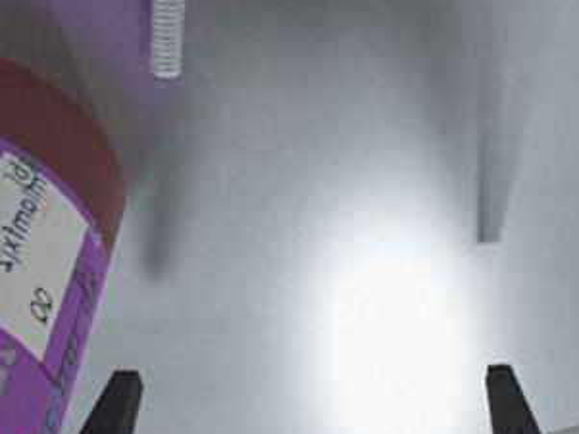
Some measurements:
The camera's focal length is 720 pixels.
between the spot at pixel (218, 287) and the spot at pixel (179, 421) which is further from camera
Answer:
It would be the spot at pixel (179, 421).
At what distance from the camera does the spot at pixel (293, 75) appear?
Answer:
The depth is 10.3 cm.
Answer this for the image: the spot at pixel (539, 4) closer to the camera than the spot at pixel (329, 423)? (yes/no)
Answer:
Yes
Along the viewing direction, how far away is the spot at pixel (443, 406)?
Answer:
Somewhere near 15.9 cm.
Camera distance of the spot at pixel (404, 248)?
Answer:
The spot at pixel (404, 248) sits about 12.5 cm away.
